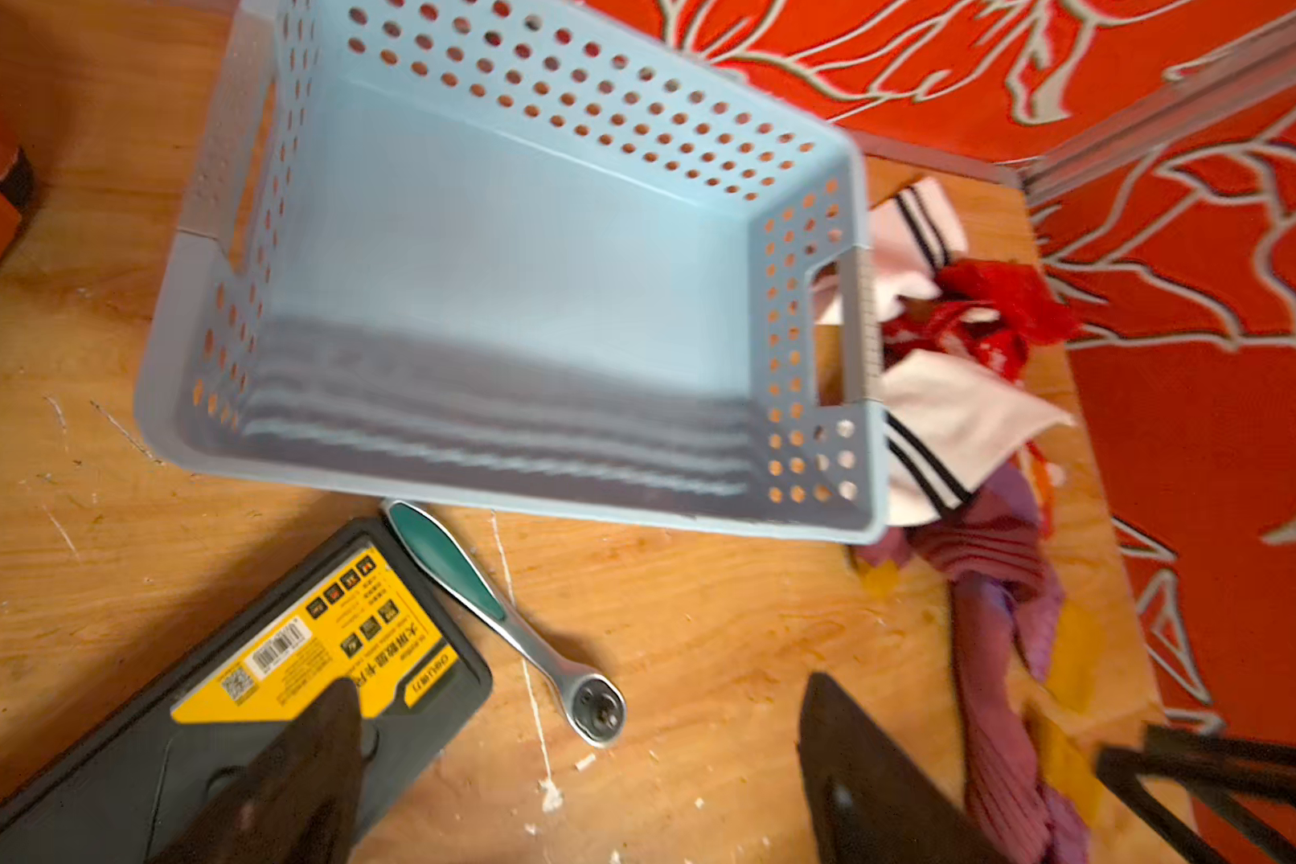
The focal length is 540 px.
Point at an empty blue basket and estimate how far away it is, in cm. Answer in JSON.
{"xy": [514, 265], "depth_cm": 29.1}
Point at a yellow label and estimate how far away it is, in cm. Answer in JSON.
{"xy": [299, 680], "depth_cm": 19.7}
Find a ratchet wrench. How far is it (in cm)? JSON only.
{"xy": [514, 622], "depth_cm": 24.8}
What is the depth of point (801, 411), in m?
0.302
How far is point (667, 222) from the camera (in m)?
0.341
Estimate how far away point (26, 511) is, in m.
0.196
